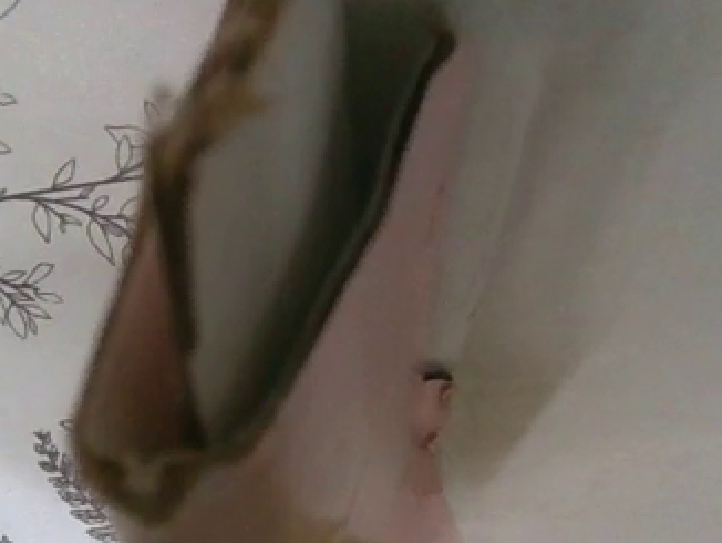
What is the depth value of point (x=667, y=14)?
around 110 millimetres
Estimate the distance that separates point (x=570, y=14) and point (x=399, y=120).
around 25 millimetres
How far does point (x=125, y=196) sit from point (x=122, y=25)?
around 22 millimetres
